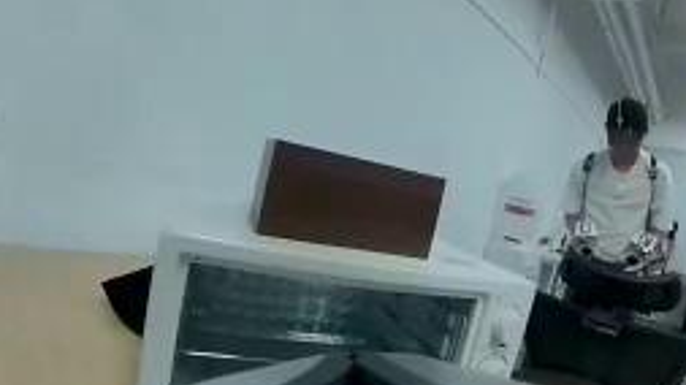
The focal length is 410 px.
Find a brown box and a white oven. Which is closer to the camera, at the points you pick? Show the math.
Brown box: pixel (315, 196), depth ~ 42.0 cm
White oven: pixel (237, 302), depth ~ 58.9 cm
Comparison: 42.0 < 58.9
Closer to the camera: brown box
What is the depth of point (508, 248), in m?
2.437
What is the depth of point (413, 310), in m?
0.535
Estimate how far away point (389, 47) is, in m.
1.685
